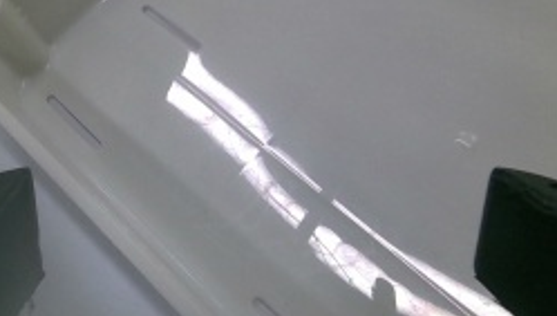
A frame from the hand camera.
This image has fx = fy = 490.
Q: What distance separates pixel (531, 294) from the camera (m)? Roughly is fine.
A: 0.09 m
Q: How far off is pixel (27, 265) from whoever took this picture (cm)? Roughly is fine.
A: 8 cm
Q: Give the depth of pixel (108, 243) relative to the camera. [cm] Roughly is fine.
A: 17 cm
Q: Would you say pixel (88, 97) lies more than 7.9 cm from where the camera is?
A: yep
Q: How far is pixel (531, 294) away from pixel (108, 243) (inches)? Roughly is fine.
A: 5 in
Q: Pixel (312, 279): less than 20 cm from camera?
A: yep
